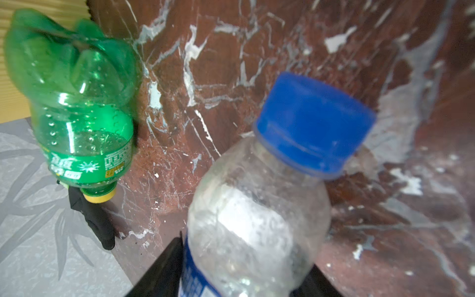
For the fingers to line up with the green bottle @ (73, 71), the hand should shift 3.4 in left.
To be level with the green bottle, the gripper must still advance 1.5 in.
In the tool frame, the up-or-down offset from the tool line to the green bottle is 3.2 in up.
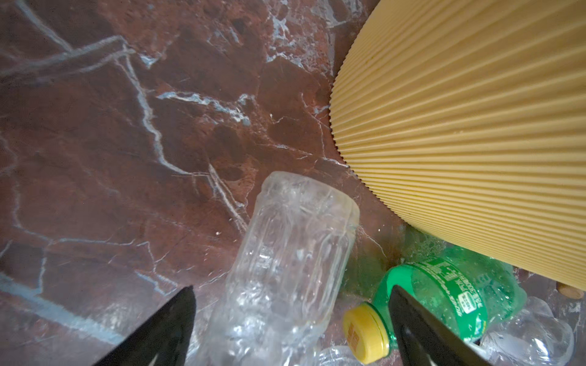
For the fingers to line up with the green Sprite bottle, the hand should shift 4.9 in right.
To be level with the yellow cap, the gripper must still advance 0.6 in.
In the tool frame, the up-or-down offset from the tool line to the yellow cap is 2.0 in down.
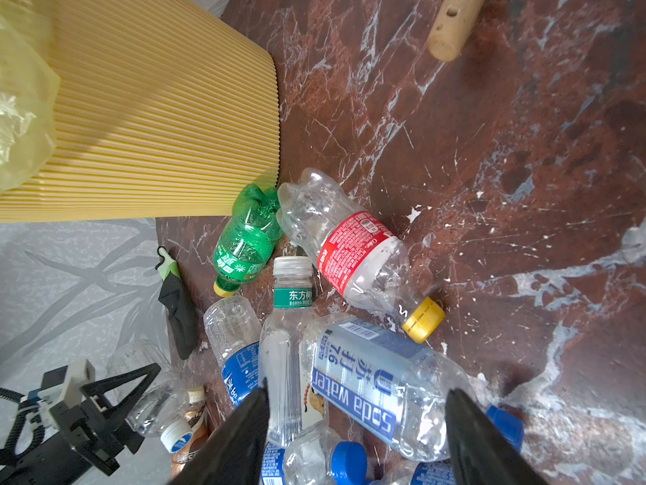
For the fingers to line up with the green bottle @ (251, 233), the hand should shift 4.2 in left.
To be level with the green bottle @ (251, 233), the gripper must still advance 8.2 in.
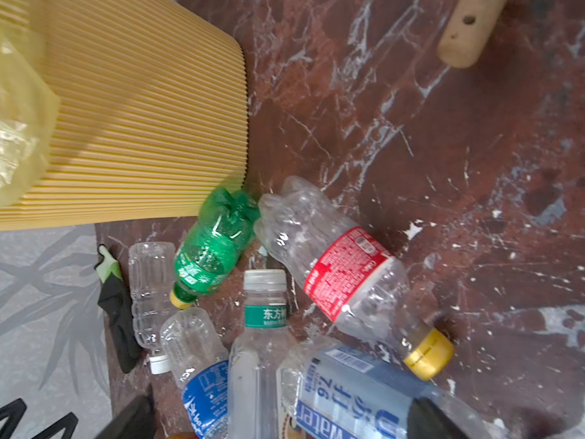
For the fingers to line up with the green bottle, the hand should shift 2.1 in left.
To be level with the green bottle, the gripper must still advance 8.5 in.
